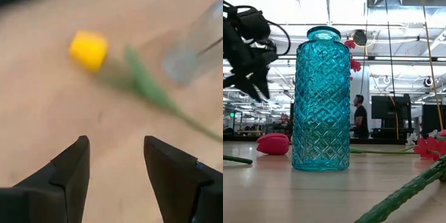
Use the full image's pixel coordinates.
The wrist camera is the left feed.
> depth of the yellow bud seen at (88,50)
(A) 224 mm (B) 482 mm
A
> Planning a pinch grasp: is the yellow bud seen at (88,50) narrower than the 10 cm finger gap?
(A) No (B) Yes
B
